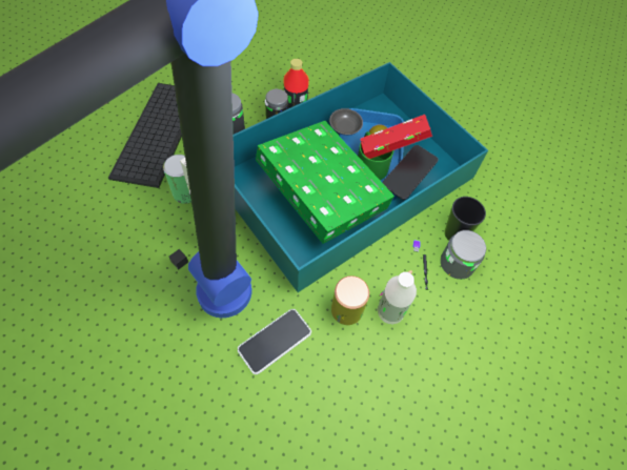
**Question:** Length of the straight line joining the phone seen at 274,341 and the keyboard seen at 150,141?
**Answer:** 0.6 meters

**Question:** Any idea how far the can seen at 349,300 is from the bottle seen at 397,299?
**Answer:** 0.1 meters

**Question:** Ranking the phone seen at 274,341 and the point at 145,138 by distance from the camera, which comes out farther?
**Answer:** The point at 145,138

**Question:** In terms of depth, which comes first from the camera: the bottle seen at 397,299 or the keyboard seen at 150,141?
**Answer:** The bottle

**Question:** depth from camera for the point at 307,118
**Answer:** 1.3 meters

**Question:** Can you measure the point at 196,81 to the point at 307,118?
**Answer:** 0.8 meters

